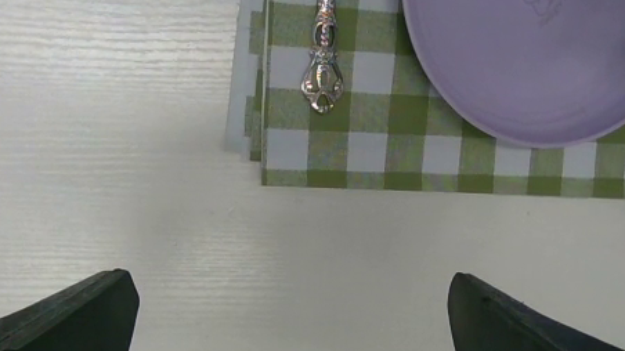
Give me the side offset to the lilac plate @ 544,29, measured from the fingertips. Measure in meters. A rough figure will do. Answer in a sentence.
The left/right displacement of the lilac plate @ 544,29 relative to the tool tip is 0.15 m to the right.
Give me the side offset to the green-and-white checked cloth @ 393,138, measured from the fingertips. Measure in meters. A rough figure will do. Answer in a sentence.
The left/right displacement of the green-and-white checked cloth @ 393,138 relative to the tool tip is 0.06 m to the right.
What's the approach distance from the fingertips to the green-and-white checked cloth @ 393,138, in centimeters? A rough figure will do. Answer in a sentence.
Projected onto the approach axis, the distance from the fingertips to the green-and-white checked cloth @ 393,138 comes to 17 cm.
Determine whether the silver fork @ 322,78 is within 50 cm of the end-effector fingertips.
Yes
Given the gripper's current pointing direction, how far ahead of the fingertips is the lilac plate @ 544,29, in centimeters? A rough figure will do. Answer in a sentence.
Along the gripper's pointing direction, the lilac plate @ 544,29 lies ahead of the fingertips by 23 cm.
